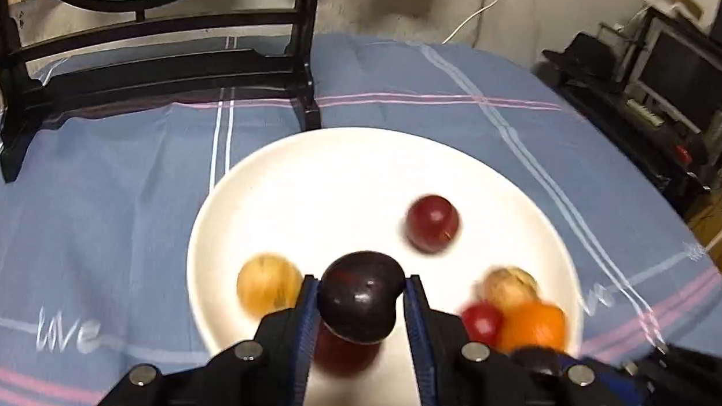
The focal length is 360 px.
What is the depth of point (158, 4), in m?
0.265
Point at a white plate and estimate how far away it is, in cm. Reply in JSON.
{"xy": [313, 198], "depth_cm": 26.4}
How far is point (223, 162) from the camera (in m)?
0.293
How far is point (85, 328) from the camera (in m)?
0.148
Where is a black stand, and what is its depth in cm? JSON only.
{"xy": [149, 83], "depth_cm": 31.1}
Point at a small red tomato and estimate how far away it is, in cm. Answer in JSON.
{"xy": [432, 221], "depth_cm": 23.0}
